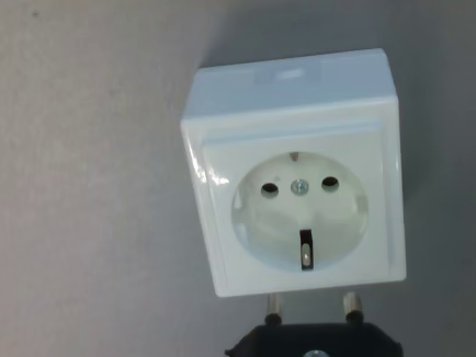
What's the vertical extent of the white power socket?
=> I'd say 5.0cm.
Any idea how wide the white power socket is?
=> 5.8cm, roughly.
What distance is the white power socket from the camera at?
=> That's 19.6cm.
